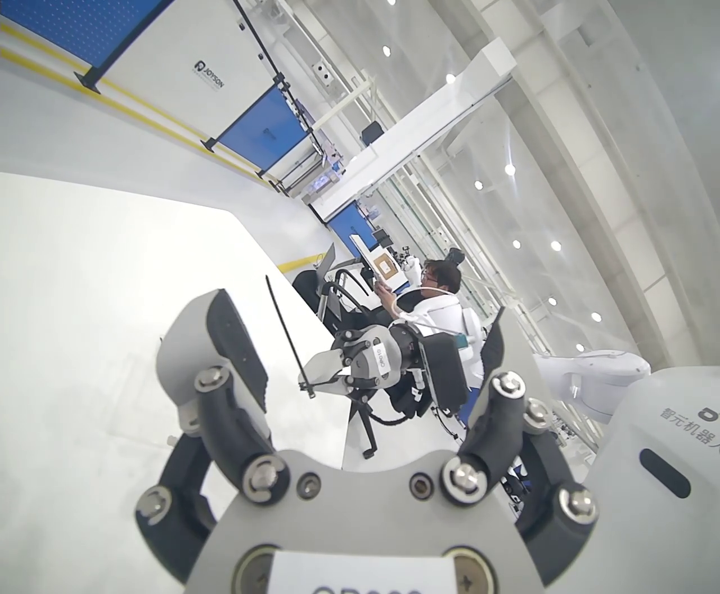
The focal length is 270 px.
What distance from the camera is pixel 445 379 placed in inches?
9.62

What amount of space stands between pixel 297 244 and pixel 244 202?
903 millimetres

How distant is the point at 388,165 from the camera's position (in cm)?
453.1

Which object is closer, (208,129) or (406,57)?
(208,129)

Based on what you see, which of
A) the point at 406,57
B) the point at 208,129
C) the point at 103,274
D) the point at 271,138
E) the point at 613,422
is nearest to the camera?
the point at 103,274

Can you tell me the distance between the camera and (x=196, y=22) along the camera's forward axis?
170.3cm

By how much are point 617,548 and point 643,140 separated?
12.443 ft

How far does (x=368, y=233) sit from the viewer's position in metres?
6.00

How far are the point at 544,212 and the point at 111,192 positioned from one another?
5.18m

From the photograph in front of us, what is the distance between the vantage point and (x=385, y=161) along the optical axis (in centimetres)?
452.8

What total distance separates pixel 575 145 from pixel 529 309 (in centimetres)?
332.0

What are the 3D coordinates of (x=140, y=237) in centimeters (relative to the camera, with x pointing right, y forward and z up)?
(-34.7, 39.6, 9.1)

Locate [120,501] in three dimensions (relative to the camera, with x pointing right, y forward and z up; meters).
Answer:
(-0.196, 0.195, -0.162)

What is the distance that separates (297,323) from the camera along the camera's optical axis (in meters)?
0.69

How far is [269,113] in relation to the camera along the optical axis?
3105 mm

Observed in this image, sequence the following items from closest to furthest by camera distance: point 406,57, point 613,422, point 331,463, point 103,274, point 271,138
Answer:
point 103,274 → point 613,422 → point 331,463 → point 271,138 → point 406,57

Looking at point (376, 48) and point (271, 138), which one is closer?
point (271, 138)

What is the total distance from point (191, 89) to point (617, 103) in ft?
13.12

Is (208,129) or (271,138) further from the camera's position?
(271,138)

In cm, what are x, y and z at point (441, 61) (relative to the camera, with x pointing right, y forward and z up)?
(112.8, 392.7, 361.1)

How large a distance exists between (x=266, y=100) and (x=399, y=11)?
2.93 meters

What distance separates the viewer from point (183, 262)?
44.9cm

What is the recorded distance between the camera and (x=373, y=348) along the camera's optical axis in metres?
0.31
